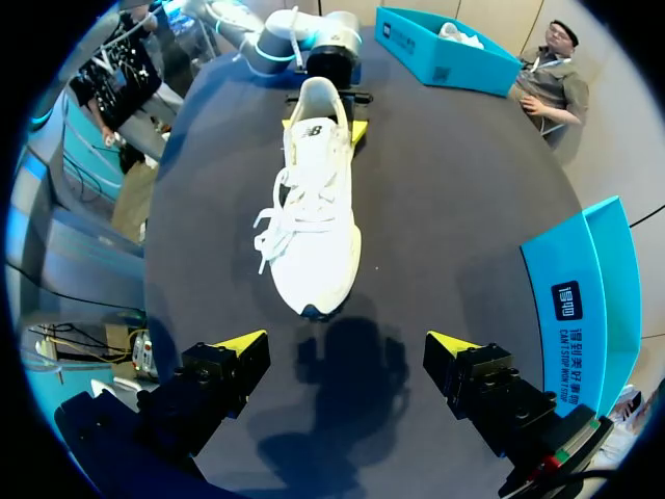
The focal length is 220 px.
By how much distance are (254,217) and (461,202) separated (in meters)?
0.309

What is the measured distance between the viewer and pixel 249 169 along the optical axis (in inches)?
12.30

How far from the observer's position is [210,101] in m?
0.382

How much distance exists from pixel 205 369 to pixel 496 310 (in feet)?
1.079

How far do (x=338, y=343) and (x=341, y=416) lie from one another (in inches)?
3.99

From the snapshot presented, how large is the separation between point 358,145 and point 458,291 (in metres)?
0.266

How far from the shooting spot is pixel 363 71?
1.271 ft

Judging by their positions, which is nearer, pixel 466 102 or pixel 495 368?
pixel 495 368

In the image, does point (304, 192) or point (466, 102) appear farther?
point (466, 102)

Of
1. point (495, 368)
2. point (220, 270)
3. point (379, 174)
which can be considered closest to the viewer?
point (495, 368)

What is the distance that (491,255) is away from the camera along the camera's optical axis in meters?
0.273

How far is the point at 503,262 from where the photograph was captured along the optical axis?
0.270 metres

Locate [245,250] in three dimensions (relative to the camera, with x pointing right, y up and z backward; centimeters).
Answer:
(-14.0, 0.8, -27.8)

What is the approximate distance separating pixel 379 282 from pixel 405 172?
171 mm

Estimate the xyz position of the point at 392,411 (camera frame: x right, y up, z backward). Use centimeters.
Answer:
(5.7, -19.8, -22.4)

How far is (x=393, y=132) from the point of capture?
12.92 inches

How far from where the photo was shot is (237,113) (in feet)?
1.167

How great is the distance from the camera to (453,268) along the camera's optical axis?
26.9 cm

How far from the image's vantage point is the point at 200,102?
1.272ft

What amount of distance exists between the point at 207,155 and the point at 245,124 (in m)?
0.098

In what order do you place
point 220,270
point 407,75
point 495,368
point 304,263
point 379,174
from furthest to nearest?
point 407,75 → point 379,174 → point 220,270 → point 304,263 → point 495,368

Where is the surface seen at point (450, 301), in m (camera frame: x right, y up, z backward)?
(0.134, -0.060, -0.258)
